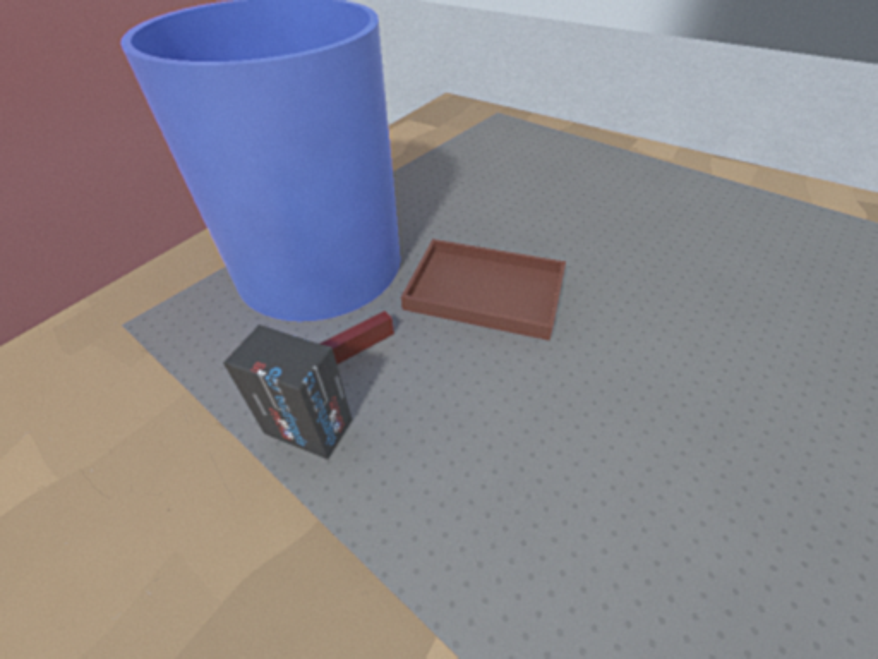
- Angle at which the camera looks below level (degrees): 47
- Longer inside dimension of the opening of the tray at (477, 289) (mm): 93
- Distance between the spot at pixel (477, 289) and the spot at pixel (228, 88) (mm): 183
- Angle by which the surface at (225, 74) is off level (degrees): 89
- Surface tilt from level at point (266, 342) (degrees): 0
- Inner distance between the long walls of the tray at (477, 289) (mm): 61
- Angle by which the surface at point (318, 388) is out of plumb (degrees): 0
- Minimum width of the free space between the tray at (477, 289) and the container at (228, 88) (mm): 16
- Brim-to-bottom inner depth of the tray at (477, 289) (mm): 9
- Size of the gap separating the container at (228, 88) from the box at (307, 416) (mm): 60
